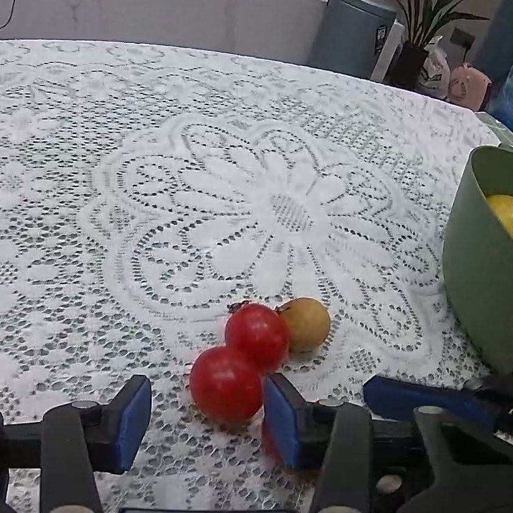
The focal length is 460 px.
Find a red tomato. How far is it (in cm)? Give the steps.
Pixel: (227, 382)
Opposite edges: (225, 346), (225, 422)
Apparent span = 422 - 346 = 76 px
True span ~ 3.0 cm
Depth = focal length * true span / apparent span = 460 * 3.0 / 76 = 18.2 cm
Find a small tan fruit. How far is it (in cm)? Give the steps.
Pixel: (308, 319)
Opposite edges: (298, 298), (315, 348)
Apparent span = sqrt((315 - 298)**2 + (348 - 298)**2) = 53 px
True span ~ 2.5 cm
Depth = focal length * true span / apparent span = 460 * 2.5 / 53 = 21.7 cm
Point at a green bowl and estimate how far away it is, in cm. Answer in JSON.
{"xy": [505, 302], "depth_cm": 20.1}
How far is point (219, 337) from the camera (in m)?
0.217
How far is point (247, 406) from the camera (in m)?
0.173
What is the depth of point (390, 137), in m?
0.428
